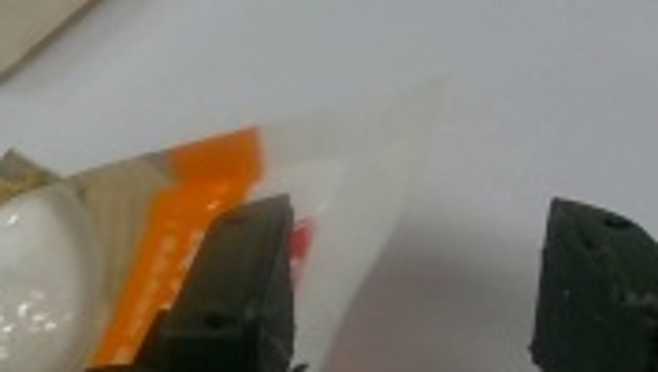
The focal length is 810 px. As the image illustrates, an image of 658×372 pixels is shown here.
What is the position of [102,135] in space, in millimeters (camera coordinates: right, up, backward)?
(-83, 18, -299)

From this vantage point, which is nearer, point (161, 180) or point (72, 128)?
point (161, 180)

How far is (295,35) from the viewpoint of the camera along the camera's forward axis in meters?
0.303

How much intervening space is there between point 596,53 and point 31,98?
0.218m

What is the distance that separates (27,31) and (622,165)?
24.2 cm

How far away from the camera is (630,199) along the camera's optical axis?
0.212 m

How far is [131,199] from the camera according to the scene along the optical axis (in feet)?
0.700

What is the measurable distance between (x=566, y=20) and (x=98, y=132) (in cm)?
17.0

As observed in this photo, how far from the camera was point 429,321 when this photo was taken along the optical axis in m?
0.206

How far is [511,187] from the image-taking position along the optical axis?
0.226 m

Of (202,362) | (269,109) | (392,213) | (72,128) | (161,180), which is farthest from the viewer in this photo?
(72,128)

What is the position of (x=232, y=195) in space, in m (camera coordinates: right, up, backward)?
(-0.023, -0.002, -0.196)

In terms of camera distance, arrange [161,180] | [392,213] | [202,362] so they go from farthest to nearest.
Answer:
1. [392,213]
2. [161,180]
3. [202,362]

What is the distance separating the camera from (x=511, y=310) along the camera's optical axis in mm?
201

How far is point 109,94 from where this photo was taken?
0.315 meters

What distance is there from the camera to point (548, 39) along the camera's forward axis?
0.261m

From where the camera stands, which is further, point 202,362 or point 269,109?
point 269,109

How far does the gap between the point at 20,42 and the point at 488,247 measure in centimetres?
22.2

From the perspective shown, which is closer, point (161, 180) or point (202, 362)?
point (202, 362)

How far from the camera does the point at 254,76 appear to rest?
0.295m

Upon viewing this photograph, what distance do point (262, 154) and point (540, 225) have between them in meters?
0.078

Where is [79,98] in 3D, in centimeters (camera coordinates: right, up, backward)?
(-9.7, 3.4, -31.9)

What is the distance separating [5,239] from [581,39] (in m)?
0.184
